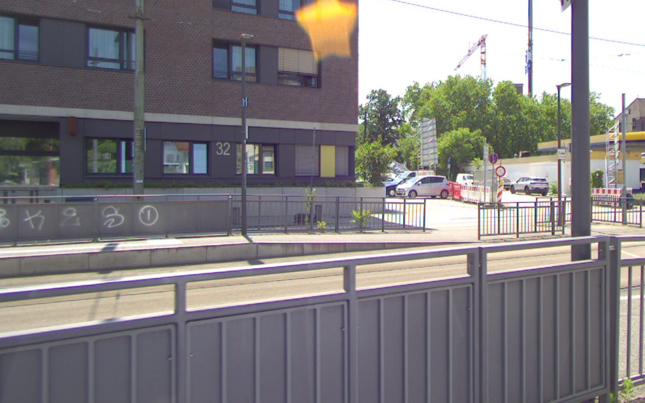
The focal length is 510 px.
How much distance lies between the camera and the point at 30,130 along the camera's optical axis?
21397 millimetres

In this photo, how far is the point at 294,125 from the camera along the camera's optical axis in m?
23.4

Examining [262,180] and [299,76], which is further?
[299,76]

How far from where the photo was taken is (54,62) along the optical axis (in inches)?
774

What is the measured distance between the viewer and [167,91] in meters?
21.2

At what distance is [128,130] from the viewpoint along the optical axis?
20.8 meters

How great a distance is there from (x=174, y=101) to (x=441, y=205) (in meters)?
13.2

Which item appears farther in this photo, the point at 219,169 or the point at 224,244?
the point at 219,169

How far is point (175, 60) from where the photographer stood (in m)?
21.2

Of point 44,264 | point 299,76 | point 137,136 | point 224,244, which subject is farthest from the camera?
point 299,76

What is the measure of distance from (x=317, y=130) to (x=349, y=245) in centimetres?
1306

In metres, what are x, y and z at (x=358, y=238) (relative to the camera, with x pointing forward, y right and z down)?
(11.60, 0.84, 0.79)

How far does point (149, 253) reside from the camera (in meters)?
9.90

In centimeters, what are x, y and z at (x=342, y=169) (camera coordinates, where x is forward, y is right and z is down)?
(2457, 101, -151)

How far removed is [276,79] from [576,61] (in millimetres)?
21261

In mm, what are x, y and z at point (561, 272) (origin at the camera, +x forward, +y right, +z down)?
(8178, 3951, 1142)

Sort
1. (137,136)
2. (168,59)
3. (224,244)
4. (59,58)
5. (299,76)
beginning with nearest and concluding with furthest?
(224,244) < (137,136) < (59,58) < (168,59) < (299,76)

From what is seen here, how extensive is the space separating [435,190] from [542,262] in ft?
88.8

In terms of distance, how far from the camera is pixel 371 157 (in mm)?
25088

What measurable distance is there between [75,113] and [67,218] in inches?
400

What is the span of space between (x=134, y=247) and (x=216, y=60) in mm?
18542

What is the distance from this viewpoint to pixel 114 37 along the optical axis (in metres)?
20.7
